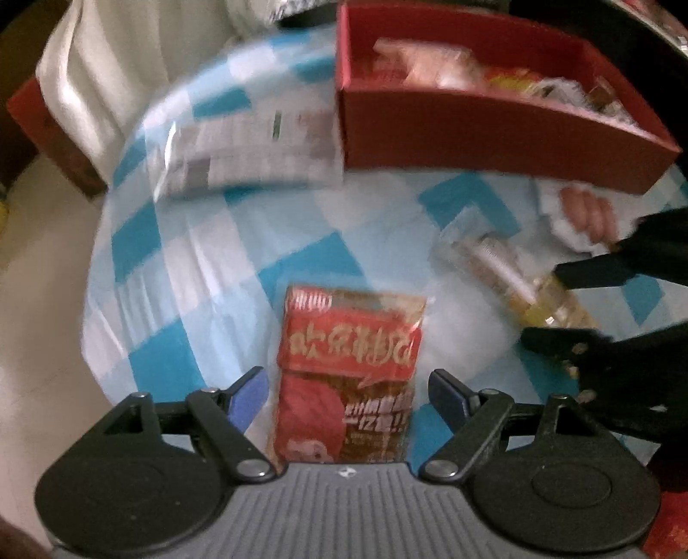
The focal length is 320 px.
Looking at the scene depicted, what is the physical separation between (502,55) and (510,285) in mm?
272

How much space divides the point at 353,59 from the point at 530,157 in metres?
0.209

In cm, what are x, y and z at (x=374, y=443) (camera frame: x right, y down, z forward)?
(1.4, 7.2, 14.7)

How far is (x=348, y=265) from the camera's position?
0.651 ft

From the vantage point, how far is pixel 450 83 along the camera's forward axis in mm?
204

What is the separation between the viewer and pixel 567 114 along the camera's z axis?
138 millimetres

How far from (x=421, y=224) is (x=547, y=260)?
3.52 inches

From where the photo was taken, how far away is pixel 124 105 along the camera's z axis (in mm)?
305

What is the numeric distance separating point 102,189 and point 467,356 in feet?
1.890

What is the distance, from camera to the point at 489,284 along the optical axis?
188 mm

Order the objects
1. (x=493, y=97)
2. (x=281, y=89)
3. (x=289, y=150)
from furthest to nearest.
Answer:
(x=281, y=89) → (x=289, y=150) → (x=493, y=97)

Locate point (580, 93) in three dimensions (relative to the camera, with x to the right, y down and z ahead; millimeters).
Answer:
(218, -189, 195)

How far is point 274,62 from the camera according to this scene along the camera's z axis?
29.1 centimetres

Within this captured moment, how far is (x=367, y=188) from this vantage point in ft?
0.705

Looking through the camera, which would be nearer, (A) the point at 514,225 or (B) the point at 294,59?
(A) the point at 514,225

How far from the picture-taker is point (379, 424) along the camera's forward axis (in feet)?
0.488

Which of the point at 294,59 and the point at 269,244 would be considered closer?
the point at 269,244

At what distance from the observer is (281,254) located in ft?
0.664

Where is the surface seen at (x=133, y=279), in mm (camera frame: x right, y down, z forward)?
(-160, -13, 206)

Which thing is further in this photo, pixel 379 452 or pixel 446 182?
pixel 446 182

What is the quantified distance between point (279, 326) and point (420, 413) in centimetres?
9.5

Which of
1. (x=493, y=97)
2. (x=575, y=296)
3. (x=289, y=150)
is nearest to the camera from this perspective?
(x=493, y=97)

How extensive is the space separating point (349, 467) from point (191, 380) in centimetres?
15.2
